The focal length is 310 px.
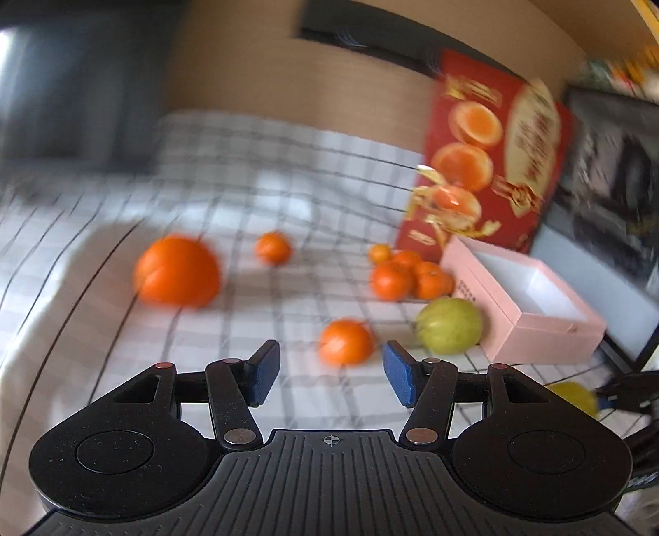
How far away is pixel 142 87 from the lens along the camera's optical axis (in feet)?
0.819

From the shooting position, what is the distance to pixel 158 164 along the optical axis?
14.54 inches

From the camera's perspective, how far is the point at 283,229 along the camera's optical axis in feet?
1.350

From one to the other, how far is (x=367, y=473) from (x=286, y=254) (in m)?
0.328

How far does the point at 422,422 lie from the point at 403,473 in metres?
0.019

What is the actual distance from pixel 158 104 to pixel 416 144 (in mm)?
402

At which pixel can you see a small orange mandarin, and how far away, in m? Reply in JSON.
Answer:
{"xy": [346, 342], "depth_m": 0.232}

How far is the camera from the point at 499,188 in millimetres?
419

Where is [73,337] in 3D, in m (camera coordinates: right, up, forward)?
(-0.201, -0.052, 0.174)

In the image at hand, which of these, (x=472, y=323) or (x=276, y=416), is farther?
(x=472, y=323)

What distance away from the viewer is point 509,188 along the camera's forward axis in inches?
16.49

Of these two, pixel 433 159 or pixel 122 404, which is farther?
pixel 433 159

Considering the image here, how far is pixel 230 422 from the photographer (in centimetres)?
6.4

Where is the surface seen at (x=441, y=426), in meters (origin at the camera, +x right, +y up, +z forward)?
(0.026, -0.037, 0.063)

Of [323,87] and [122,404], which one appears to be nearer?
[122,404]

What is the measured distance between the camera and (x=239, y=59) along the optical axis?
367mm

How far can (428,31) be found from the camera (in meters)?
0.367

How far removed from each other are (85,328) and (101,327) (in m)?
0.016
